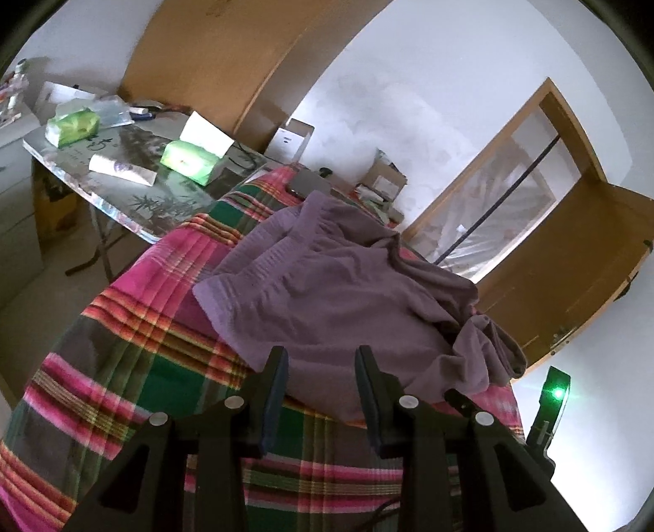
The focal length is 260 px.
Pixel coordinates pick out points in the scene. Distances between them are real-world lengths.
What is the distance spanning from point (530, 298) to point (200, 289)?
1677mm

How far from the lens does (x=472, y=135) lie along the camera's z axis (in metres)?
1.14

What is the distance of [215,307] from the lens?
0.16 m

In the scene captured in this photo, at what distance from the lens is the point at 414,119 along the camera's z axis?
118.4 centimetres

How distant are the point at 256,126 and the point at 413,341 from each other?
3.538 feet

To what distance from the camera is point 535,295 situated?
115.6cm

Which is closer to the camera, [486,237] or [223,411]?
[223,411]

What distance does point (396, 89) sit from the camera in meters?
1.12

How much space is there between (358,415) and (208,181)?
1.705 ft

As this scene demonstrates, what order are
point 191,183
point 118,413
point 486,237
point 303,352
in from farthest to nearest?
1. point 486,237
2. point 191,183
3. point 303,352
4. point 118,413

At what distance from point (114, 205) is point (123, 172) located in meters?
0.09

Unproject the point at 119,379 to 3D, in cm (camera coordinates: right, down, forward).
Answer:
(-12.2, 6.4, 10.3)

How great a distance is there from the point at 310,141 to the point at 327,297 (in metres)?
1.33

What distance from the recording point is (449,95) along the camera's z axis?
1.06 metres

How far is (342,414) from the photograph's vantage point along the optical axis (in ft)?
0.58

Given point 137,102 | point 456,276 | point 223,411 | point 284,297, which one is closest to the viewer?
point 223,411

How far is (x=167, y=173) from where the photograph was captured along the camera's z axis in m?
0.45

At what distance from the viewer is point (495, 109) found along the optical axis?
101.9cm

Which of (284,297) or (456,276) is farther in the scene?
(456,276)

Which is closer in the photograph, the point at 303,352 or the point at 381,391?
the point at 381,391

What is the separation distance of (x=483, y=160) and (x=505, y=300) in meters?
0.91

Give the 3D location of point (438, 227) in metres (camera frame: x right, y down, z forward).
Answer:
(0.805, -0.292, 1.733)

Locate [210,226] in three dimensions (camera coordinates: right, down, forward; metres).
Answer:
(-0.118, -0.042, 0.240)
